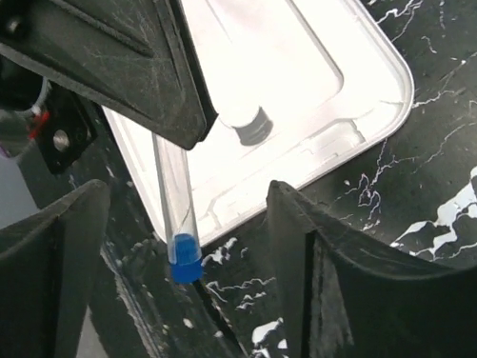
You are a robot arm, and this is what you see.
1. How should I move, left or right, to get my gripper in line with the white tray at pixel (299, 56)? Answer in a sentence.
Relative to my fingers, the white tray at pixel (299, 56) is on my right.
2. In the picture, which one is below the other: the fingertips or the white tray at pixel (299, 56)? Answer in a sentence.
In the picture, the fingertips are below the white tray at pixel (299, 56).
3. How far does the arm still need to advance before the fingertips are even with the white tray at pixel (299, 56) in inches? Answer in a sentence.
Along the gripper's pointing direction, the white tray at pixel (299, 56) lies ahead of the fingertips by 6.1 inches.
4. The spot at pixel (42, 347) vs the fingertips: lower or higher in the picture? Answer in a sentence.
In the picture, the spot at pixel (42, 347) appears lower than the fingertips.
